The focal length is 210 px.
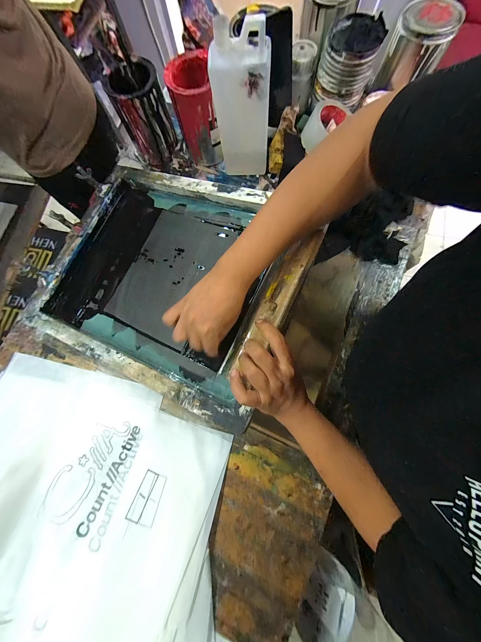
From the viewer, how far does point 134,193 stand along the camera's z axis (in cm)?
49.6

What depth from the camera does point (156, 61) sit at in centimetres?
156.3

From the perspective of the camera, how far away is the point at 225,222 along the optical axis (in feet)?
1.452

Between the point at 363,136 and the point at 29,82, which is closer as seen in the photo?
the point at 363,136

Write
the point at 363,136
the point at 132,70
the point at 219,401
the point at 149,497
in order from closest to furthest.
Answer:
the point at 363,136, the point at 219,401, the point at 149,497, the point at 132,70

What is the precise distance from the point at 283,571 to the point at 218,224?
634mm

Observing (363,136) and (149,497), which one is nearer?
(363,136)

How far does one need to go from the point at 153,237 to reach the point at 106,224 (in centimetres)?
11.7

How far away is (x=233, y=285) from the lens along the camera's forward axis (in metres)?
0.297

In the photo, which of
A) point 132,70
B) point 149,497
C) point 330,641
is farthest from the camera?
point 330,641

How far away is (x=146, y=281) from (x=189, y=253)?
0.352ft

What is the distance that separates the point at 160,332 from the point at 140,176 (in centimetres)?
36.3

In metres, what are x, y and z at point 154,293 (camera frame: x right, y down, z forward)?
(-0.176, -0.057, 0.435)

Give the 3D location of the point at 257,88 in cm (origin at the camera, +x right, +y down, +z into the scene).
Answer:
(2.7, -37.3, 34.1)

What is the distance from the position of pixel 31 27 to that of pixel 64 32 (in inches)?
46.80

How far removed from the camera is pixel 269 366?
27.0 centimetres

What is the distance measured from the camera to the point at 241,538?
361 millimetres

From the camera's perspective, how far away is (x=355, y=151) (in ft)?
0.785

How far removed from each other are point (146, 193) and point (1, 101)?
0.279 m

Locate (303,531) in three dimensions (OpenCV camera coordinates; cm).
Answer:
(10.9, 36.3, 36.7)

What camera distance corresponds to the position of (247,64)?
0.317 m

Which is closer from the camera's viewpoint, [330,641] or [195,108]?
[195,108]

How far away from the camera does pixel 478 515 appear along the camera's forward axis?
0.156 m
